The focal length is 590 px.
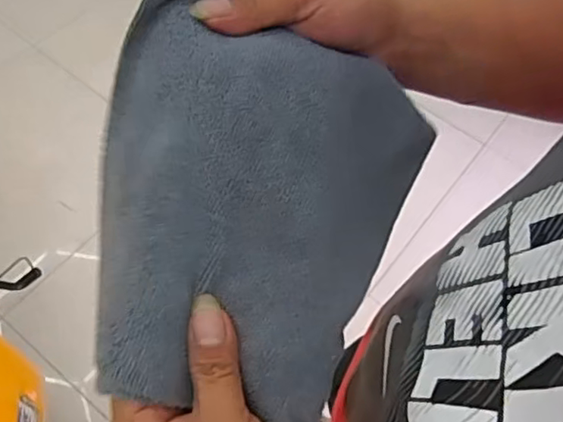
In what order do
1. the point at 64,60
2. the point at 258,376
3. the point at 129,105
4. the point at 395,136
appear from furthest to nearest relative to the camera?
the point at 64,60 → the point at 395,136 → the point at 129,105 → the point at 258,376

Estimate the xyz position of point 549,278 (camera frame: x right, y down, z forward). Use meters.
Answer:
(0.103, 0.026, 0.240)

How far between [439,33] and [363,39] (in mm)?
49

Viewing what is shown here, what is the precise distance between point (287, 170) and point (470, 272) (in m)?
0.10

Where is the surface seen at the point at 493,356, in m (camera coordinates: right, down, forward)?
(0.087, 0.060, 0.255)

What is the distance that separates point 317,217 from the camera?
0.28 m

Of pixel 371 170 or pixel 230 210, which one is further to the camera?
pixel 371 170

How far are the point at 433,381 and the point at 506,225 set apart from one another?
78 millimetres

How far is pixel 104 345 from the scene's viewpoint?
0.852ft

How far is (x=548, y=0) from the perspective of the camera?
35.5cm

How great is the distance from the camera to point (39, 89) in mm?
1630

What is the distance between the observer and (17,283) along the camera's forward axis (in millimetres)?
1216

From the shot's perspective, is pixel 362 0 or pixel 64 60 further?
pixel 64 60

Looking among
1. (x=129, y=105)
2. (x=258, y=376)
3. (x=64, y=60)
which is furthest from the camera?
(x=64, y=60)

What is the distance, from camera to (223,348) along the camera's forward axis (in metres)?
0.26

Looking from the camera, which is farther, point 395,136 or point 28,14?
point 28,14

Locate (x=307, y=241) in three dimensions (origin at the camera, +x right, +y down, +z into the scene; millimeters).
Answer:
(11, 14, 276)

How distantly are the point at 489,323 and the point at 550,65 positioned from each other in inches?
7.08

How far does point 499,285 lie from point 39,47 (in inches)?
68.10

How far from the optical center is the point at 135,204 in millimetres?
272

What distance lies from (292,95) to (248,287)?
95 mm

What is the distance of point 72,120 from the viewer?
162.4 centimetres

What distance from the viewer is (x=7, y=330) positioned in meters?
1.25
